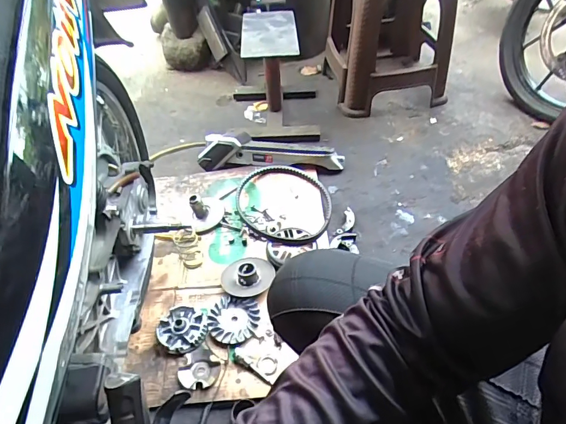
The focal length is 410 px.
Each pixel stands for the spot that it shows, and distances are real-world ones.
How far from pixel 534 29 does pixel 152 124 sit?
1.275 m

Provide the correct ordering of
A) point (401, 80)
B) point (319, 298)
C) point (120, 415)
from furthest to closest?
1. point (401, 80)
2. point (319, 298)
3. point (120, 415)

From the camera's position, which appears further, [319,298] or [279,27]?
[279,27]

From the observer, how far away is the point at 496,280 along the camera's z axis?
269 mm

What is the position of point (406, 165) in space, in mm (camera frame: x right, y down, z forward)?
(344, -130, 1137)

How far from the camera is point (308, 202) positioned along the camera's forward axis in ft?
3.456

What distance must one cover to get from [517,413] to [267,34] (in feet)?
3.437

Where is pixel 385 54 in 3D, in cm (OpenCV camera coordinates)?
(37.3, -57.4, 147.9)

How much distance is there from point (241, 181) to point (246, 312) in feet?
1.325

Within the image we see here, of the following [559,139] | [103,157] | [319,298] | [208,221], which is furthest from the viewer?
[208,221]

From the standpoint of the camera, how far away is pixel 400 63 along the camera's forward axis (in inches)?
56.78

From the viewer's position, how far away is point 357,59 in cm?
117.2

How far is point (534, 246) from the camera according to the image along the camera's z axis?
0.816 ft

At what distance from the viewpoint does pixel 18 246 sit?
0.788ft

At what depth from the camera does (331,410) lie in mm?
311

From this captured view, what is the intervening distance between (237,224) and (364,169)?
0.386 meters

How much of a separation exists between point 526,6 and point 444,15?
0.975 ft

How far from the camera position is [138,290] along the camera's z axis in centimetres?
68.8

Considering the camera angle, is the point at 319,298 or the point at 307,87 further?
the point at 307,87

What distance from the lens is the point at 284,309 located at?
0.455 m

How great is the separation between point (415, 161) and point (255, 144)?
1.485 feet

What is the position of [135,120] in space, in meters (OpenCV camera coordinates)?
(-0.335, -0.208, 0.925)

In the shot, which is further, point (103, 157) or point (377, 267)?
point (103, 157)
